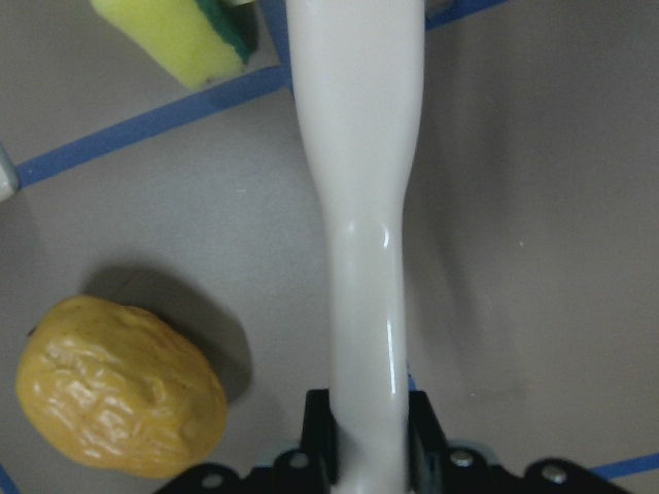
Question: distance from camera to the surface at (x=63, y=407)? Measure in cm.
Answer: Measured from the camera, the surface at (x=63, y=407) is 18.6 centimeters away.

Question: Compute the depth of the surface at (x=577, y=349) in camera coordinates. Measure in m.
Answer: Measured from the camera, the surface at (x=577, y=349) is 0.225 meters away.

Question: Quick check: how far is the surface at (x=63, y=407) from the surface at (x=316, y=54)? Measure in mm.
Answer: Measured in 3D, the distance from the surface at (x=63, y=407) to the surface at (x=316, y=54) is 164 millimeters.

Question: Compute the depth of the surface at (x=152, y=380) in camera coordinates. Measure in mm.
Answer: From the viewpoint of this photo, the surface at (x=152, y=380) is 192 millimeters away.

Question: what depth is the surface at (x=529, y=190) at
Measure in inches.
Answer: Looking through the camera, the surface at (x=529, y=190) is about 8.0 inches away.

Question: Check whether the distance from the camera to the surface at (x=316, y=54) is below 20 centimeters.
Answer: Yes

